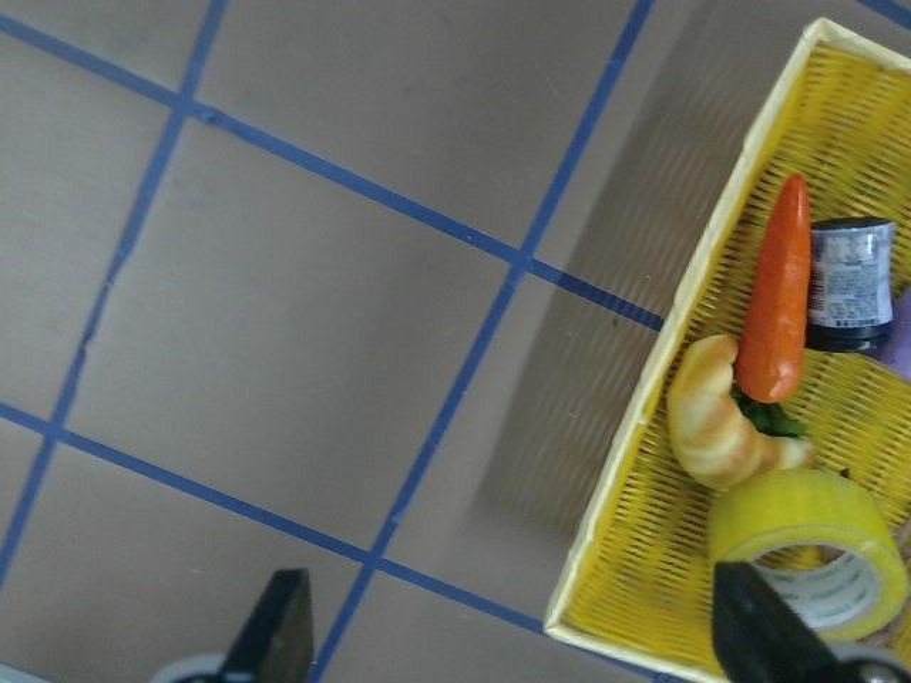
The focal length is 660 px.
(1) With y measured upward from the image's bottom edge, which of the tape or the croissant comes first when sorting by y ascending?
Solution: the tape
(2) In an upside-down mirrored copy of this picture, flipped only top to bottom, which half holds the tape: right or left?
Solution: right
(3) If the right half of the photo were blacked out, could you still see the croissant?
Solution: no
